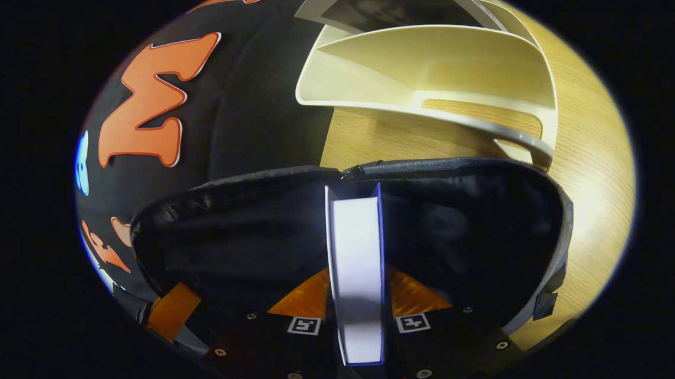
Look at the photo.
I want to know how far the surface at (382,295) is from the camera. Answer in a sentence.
Measured from the camera, the surface at (382,295) is 9.2 cm away.
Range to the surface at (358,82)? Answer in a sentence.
The surface at (358,82) has a depth from the camera of 21.1 cm.
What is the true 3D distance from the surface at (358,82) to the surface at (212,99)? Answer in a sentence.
The straight-line distance between the surface at (358,82) and the surface at (212,99) is 34.5 cm.
